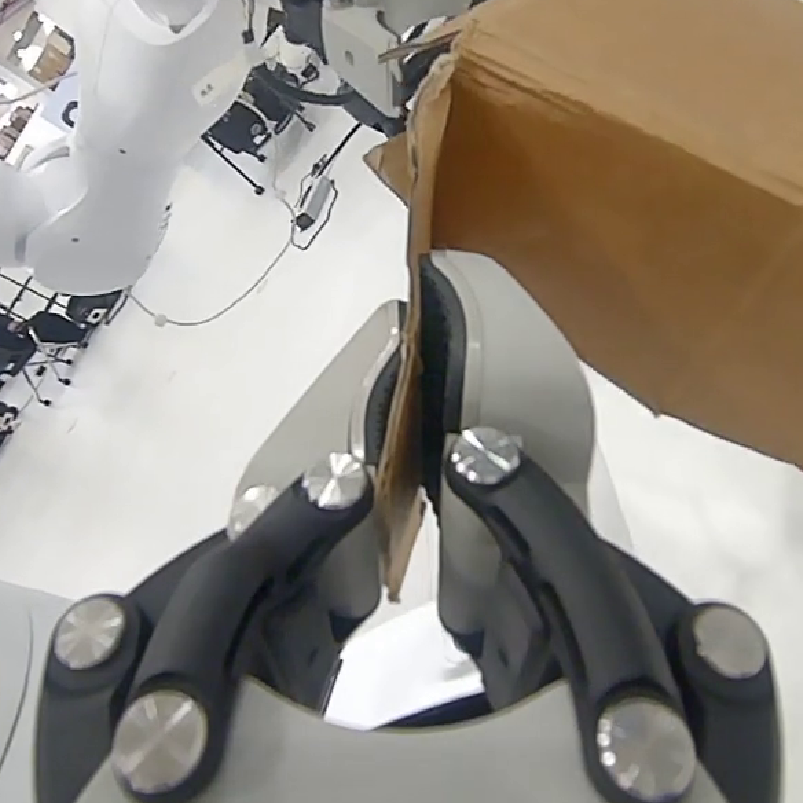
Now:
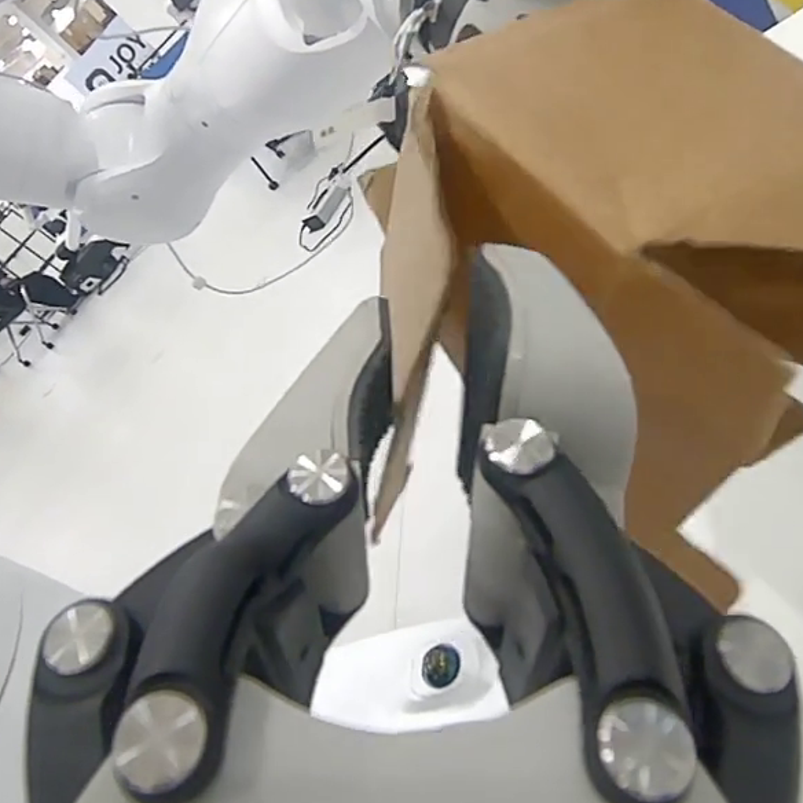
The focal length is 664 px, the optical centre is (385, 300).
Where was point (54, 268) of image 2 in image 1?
[59, 306]
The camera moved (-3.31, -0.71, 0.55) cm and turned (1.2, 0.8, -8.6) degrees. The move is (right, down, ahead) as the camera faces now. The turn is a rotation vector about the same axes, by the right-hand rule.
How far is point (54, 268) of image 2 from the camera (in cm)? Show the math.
Match in image 1: (59, 306)
Lens distortion: small
Without the rotation = (59, 306) rotated by (-1.2, -0.8, 8.6) degrees = (49, 270)
Parallax in x = 49 − 54 = -5 px, too small to triangulate
Depth ≈ 466.2 cm
